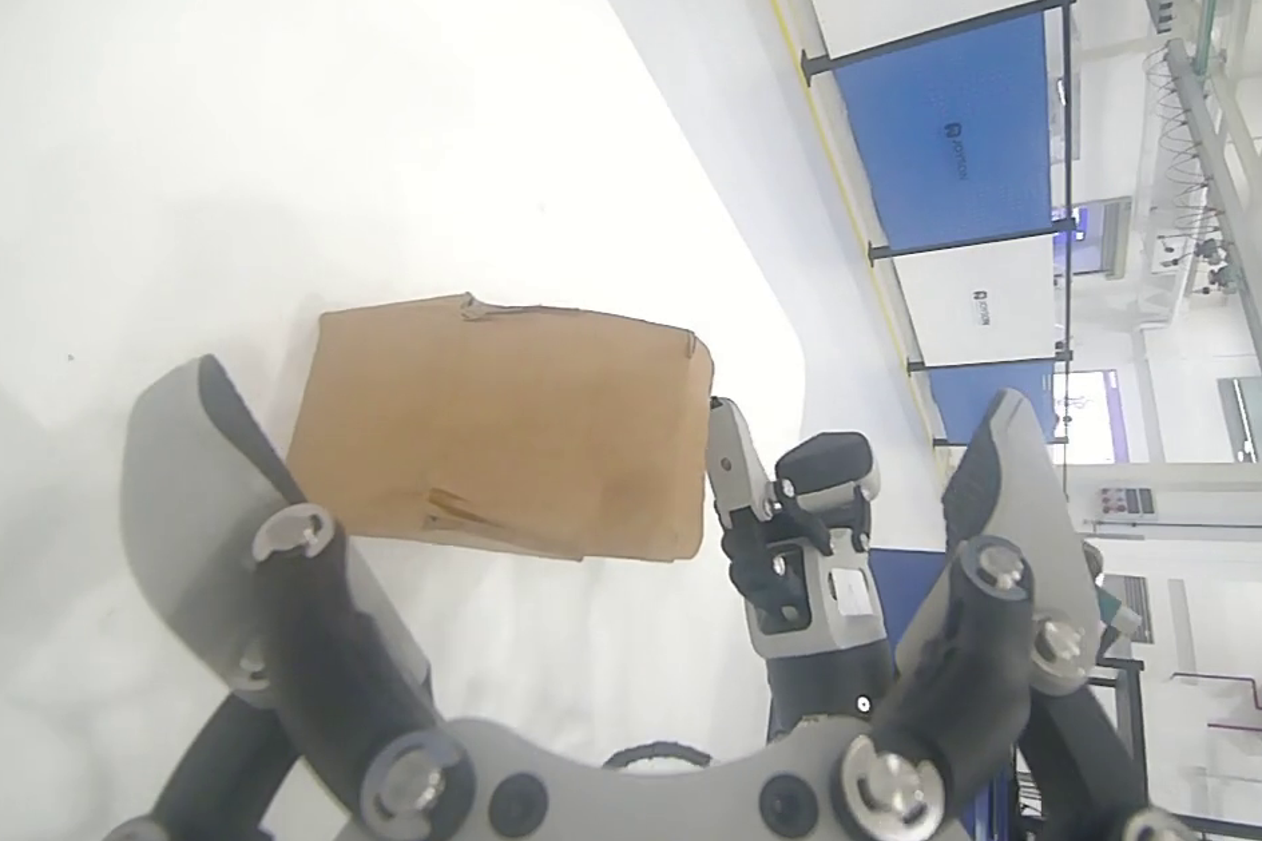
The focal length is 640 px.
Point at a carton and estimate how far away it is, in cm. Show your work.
Location: (501, 449)
Opposite edges: (488, 549), (516, 307)
Size in pixels = sqrt((516 - 488)**2 + (549 - 307)**2) = 244 px
Actual size ~ 7.6 cm
Depth = focal length * actual size / size in pixels = 640 * 7.6 / 244 = 19.9 cm
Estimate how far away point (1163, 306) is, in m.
5.635
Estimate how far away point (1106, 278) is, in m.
5.832
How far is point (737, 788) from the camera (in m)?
0.062
